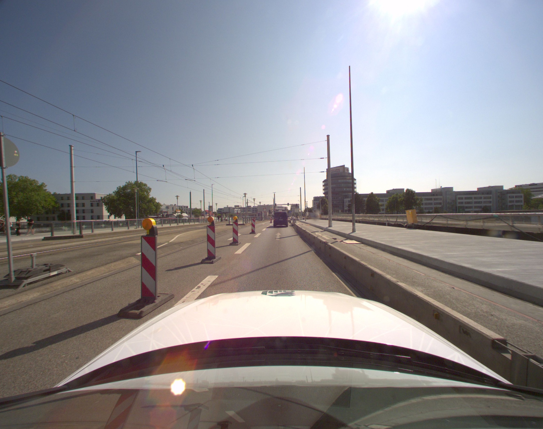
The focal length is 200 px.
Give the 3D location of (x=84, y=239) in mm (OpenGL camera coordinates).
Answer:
(-12210, -1654, -13026)

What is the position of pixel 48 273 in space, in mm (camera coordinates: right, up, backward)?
(-5156, -1343, -4609)

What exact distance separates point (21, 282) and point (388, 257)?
9945mm

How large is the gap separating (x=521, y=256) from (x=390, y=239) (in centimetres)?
456

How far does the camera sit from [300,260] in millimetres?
6717

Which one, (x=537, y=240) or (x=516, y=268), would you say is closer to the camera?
(x=516, y=268)

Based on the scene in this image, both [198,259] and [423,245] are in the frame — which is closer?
[198,259]

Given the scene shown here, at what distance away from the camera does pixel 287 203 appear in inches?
2980

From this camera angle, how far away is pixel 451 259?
5.67m

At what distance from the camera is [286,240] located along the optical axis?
11931 millimetres

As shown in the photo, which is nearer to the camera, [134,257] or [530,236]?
[134,257]

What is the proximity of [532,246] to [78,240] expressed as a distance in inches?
843

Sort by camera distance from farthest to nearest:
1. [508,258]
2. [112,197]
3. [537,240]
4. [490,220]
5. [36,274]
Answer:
1. [112,197]
2. [490,220]
3. [537,240]
4. [508,258]
5. [36,274]

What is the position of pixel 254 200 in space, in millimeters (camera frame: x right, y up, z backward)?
(-3992, 2463, -39621)

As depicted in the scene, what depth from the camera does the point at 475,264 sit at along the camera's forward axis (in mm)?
5101

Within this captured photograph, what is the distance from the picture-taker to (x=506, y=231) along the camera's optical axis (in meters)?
9.64

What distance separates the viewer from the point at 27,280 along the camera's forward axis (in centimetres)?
423

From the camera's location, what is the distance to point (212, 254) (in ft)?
22.8

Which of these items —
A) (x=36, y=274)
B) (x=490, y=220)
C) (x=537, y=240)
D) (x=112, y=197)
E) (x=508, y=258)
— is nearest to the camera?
(x=36, y=274)

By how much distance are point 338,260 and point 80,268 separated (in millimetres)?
6952

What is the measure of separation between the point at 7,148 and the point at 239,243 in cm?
816

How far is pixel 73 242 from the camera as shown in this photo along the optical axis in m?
11.2

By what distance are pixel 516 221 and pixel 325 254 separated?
9.31m
